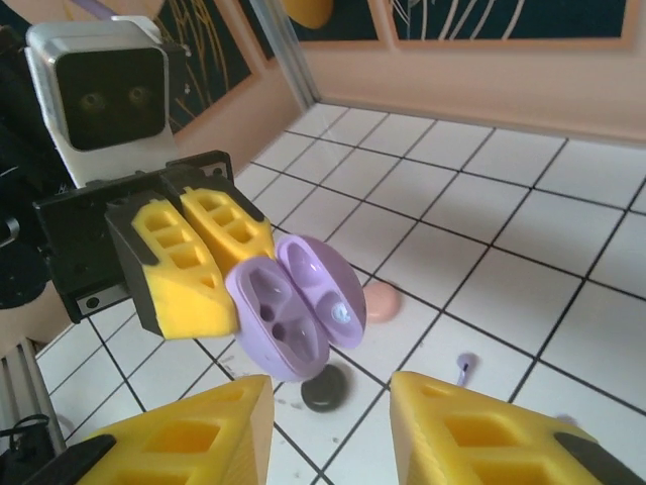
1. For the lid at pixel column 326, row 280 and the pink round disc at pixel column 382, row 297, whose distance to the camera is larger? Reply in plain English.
Between the lid at pixel column 326, row 280 and the pink round disc at pixel column 382, row 297, the greater distance from the camera belongs to the pink round disc.
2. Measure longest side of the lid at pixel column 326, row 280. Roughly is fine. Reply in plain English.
At full length, the lid at pixel column 326, row 280 measures close to 43 mm.
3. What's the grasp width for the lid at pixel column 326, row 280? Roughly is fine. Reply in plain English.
The lid at pixel column 326, row 280 is roughly 21 mm across.
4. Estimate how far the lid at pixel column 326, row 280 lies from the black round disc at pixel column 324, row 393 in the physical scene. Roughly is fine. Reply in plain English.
Straight-line distance, the black round disc at pixel column 324, row 393 to the lid at pixel column 326, row 280: 290 mm.
